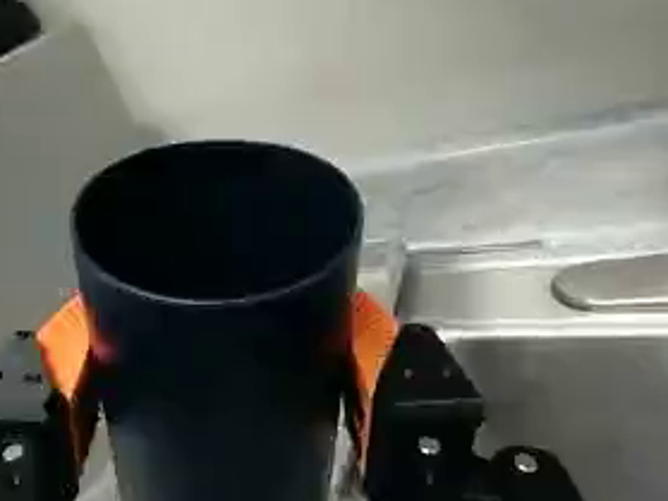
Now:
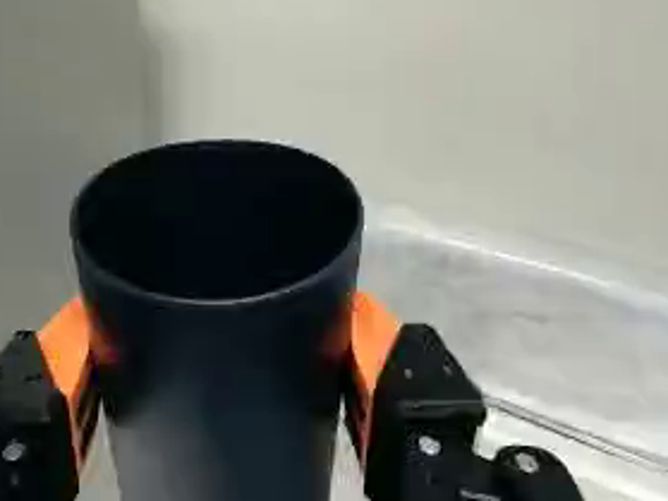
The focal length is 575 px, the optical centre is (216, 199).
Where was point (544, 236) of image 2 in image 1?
[412, 142]
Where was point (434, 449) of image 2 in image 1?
on the gripper
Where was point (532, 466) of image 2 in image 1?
on the gripper
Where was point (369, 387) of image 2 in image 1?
on the gripper
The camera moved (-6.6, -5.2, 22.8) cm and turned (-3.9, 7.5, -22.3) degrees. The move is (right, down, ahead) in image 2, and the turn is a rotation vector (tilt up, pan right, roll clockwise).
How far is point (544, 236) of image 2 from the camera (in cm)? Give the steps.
Same point in image 1: (412, 142)
Lens distortion: small
Without the rotation = (412, 142) rotated by (3.9, -7.5, 22.3) degrees = (348, 168)
Parallax in x = 348 - 544 = -196 px
Pixels from centre = 348 - 216 = 132 px
Depth = (focal length × move right - pixels from centre × move ahead) / parallax = (575 × (-6.6) - 132 × 22.8) / (-196) = (-3795 - 3009.6) / (-196) = -6804.6 / (-196) = 34.7 cm
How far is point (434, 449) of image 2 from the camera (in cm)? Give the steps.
Same point in image 1: it moves with the camera, so can't triangulate
Estimated depth ≈ 12.0 cm
